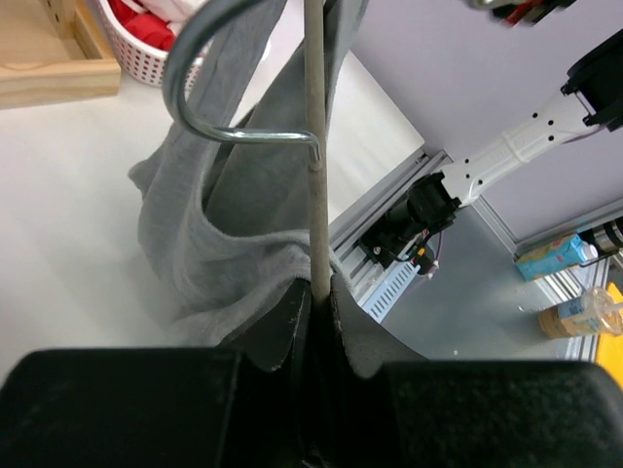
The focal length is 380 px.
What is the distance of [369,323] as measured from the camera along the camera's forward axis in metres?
0.09

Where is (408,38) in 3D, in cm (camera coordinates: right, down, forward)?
(19.7, -41.9, 80.9)

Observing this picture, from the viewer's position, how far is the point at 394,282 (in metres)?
0.64

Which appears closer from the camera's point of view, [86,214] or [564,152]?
[86,214]

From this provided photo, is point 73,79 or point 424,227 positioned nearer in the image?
point 73,79

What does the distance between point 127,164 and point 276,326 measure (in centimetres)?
47.4

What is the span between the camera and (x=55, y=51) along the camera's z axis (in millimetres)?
497

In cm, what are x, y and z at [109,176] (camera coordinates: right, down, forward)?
(-25.8, -7.2, 47.0)

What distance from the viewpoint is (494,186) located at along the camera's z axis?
0.85 metres

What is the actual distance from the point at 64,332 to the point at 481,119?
0.82m

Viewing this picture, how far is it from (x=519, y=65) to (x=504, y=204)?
0.967 ft

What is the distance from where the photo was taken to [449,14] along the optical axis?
0.74 meters

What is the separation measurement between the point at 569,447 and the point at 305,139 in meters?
0.10

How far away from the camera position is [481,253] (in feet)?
2.66

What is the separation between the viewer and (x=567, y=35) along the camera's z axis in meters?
0.66

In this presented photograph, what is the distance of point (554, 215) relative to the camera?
32.05 inches

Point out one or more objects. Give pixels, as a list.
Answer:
- bent shiny wire hook (254,135)

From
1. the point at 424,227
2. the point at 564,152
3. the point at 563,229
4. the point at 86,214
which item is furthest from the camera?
the point at 563,229
